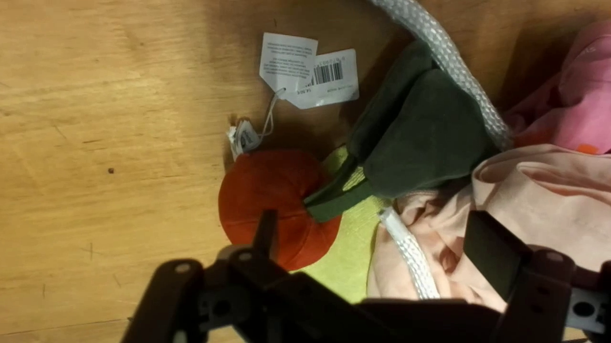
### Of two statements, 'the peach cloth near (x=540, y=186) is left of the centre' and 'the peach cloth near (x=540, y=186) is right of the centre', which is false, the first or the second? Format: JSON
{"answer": "the first"}

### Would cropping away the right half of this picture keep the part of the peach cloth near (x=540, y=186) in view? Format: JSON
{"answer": "no"}

